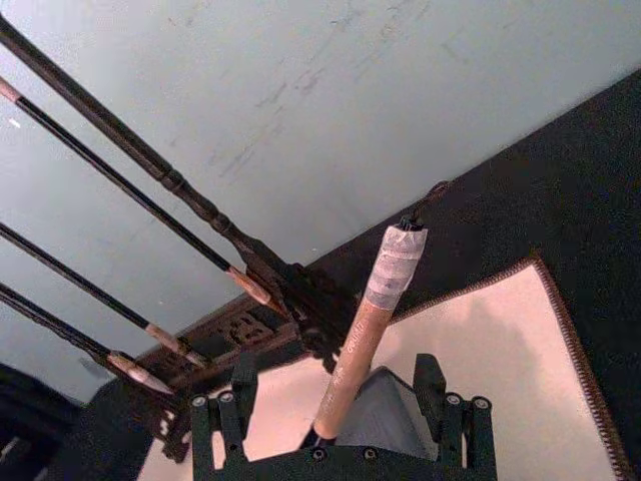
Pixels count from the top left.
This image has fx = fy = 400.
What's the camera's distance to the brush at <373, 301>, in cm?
~15.2 cm

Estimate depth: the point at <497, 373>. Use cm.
~23.2 cm

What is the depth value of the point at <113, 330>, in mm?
~712 mm

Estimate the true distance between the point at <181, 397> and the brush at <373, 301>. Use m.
~0.365 m

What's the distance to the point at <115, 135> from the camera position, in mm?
~227 mm

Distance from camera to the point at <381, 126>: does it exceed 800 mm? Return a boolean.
false

